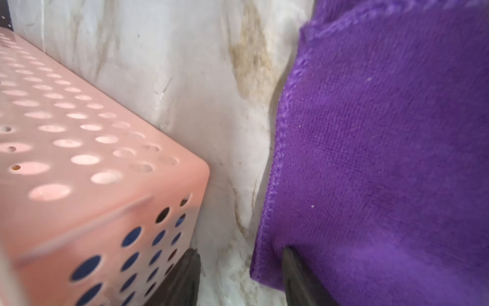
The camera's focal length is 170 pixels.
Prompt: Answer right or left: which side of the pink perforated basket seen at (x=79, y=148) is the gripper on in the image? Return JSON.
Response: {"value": "right"}

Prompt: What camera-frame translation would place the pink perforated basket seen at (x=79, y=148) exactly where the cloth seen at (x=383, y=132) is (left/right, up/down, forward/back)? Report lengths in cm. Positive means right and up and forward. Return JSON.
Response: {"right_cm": 11.7, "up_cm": 0.5, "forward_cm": -0.5}

